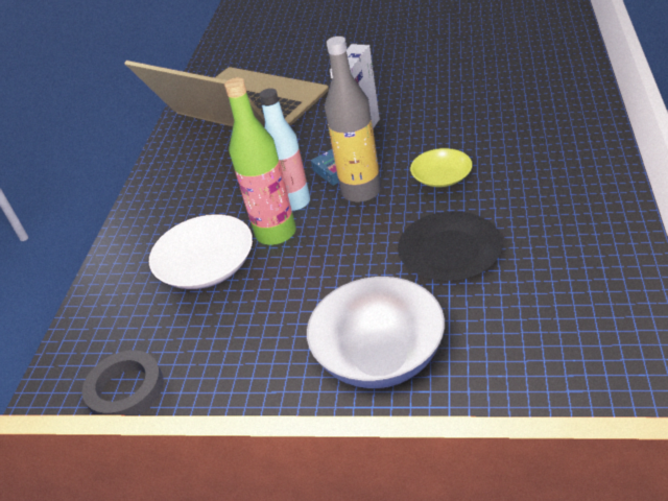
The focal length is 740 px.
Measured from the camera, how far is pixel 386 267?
1.22 metres

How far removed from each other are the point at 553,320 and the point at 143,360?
2.008ft

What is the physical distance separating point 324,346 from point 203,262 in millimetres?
333

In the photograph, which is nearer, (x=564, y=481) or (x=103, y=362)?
(x=564, y=481)

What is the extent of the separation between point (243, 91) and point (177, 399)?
1.556ft

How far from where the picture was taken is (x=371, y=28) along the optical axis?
1.88m

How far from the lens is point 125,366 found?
112.9 cm

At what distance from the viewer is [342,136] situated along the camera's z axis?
1264 millimetres

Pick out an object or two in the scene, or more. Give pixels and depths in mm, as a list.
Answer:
- bottle (351, 128): 1252 mm
- bowl (200, 252): 1314 mm
- plate (450, 245): 1223 mm
- laptop (213, 95): 1498 mm

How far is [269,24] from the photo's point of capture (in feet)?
6.54

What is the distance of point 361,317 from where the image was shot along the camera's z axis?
1114 mm

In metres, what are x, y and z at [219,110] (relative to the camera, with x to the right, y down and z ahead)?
(-0.242, -0.297, 1.563)

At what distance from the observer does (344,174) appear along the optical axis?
1.32m

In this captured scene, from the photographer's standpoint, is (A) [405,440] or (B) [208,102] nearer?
(A) [405,440]

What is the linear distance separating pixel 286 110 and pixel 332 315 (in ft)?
2.19

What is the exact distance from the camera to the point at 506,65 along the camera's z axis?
5.366ft

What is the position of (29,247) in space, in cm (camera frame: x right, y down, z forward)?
(-102.1, -0.9, 247.7)

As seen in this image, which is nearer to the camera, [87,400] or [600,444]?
[600,444]
